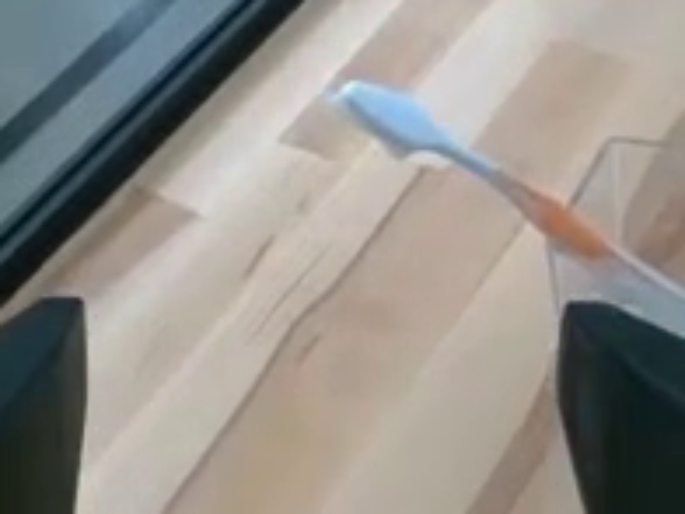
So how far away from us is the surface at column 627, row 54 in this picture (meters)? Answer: 0.536 meters
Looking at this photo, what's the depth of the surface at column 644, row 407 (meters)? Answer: 0.093 meters
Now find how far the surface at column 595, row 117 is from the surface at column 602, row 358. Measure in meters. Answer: 0.430 meters
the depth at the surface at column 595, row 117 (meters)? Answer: 0.515 meters
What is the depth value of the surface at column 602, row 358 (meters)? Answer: 0.100 meters
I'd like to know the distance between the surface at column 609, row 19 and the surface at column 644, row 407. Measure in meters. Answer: 0.491 meters
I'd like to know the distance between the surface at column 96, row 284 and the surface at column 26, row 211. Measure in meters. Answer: 0.052 meters
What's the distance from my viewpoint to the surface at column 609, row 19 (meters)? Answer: 0.556 meters
